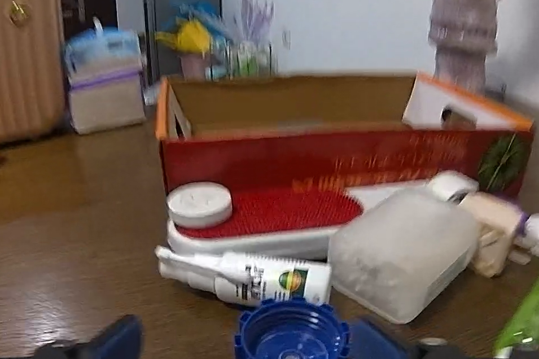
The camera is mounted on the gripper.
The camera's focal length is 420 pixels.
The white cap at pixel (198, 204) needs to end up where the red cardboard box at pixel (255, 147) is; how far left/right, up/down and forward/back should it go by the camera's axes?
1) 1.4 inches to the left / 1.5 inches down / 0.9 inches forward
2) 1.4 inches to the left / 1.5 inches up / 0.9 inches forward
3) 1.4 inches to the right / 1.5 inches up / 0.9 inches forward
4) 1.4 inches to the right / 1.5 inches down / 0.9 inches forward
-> 3) 1.4 inches to the right / 1.5 inches up / 0.9 inches forward
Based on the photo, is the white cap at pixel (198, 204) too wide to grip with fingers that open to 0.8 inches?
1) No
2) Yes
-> 2) Yes
